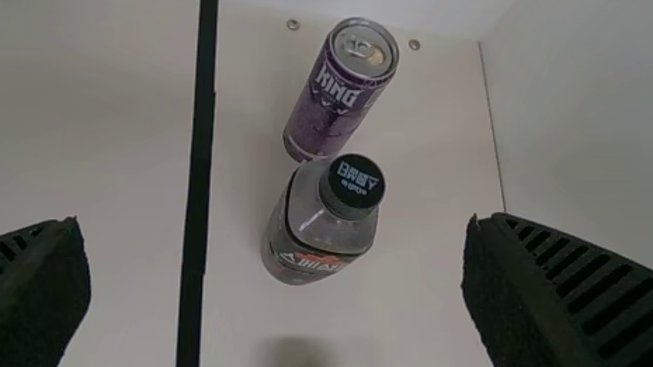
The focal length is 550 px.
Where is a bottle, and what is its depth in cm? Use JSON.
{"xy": [322, 225], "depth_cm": 36.6}
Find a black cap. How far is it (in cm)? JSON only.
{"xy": [353, 186], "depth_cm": 34.5}
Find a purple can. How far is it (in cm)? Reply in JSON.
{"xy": [357, 62], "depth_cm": 40.0}
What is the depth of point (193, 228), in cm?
47.7
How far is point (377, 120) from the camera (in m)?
0.57
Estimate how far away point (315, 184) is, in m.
0.37
